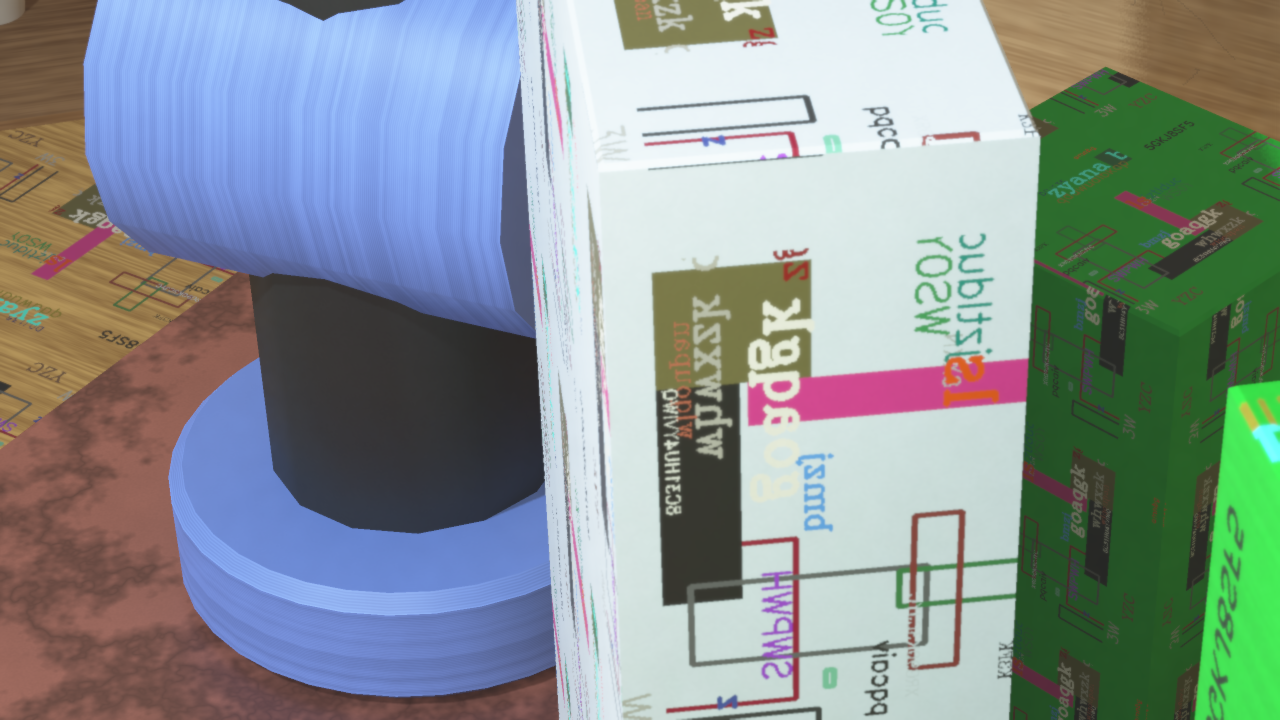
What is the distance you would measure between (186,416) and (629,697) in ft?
1.465

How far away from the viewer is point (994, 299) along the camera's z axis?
0.421 m

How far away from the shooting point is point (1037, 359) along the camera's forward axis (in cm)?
58.5

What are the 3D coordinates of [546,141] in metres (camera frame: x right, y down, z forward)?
(-0.017, -0.040, 0.545)

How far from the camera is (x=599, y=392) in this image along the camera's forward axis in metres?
0.445

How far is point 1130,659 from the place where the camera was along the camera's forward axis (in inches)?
23.73

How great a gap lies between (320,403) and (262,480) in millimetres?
46

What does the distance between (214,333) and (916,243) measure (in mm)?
529

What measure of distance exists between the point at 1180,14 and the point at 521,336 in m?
0.333

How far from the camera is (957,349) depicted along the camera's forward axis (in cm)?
42.5

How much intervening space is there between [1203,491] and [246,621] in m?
0.288

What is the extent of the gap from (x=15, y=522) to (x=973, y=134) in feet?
1.621

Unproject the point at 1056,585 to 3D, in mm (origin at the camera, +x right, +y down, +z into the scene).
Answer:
(84, 46, 610)

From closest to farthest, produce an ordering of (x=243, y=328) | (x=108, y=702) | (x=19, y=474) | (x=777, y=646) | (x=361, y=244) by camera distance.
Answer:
(x=777, y=646) < (x=361, y=244) < (x=108, y=702) < (x=19, y=474) < (x=243, y=328)

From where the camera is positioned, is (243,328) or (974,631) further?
(243,328)

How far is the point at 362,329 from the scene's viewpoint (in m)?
0.741

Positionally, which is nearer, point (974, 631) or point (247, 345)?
point (974, 631)

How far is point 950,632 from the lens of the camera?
45.5cm

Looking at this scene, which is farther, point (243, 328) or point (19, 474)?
point (243, 328)

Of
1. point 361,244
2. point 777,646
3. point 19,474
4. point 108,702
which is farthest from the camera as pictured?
point 19,474

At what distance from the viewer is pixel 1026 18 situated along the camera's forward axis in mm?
1031

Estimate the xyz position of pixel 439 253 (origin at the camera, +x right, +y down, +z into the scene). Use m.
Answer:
(-0.047, -0.025, 0.701)

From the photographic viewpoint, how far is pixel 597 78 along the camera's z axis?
421 millimetres
